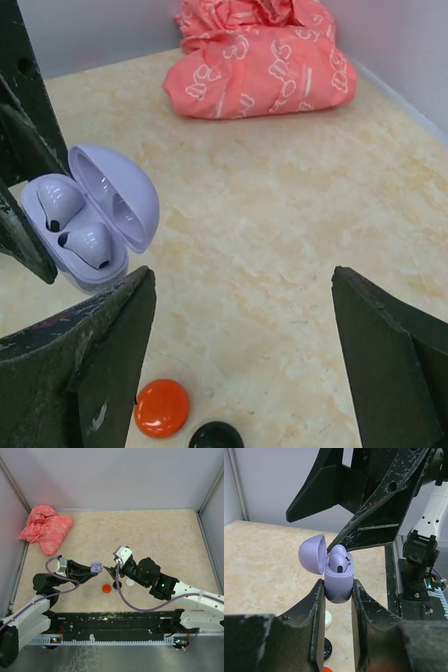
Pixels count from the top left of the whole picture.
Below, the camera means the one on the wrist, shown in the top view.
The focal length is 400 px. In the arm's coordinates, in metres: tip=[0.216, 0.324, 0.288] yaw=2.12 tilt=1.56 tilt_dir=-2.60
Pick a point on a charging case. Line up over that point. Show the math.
Charging case: pixel (84, 225)
Going straight down, the gripper lands at: (195, 429)
Error right in the picture ≈ -0.060 m
Error up in the picture ≈ 0.007 m
Picture right, in the arm's axes = (cos(yaw), sin(yaw)) = (cos(2.12), sin(2.12)) = (-0.522, 0.853)
Picture up, in the arm's axes = (-sin(yaw), cos(yaw)) = (-0.853, -0.522)
Move = error right × picture right + error up × picture up = -0.060 × (-0.522, 0.853) + 0.007 × (-0.853, -0.522) = (0.025, -0.055) m
Target = tip + move = (0.216, 0.324) + (0.025, -0.055) = (0.241, 0.269) m
Length of the move = √(0.025² + (-0.055)²) = 0.060 m
Lined up to begin with (within 0.02 m)? 0.060 ≥ 0.02, so no
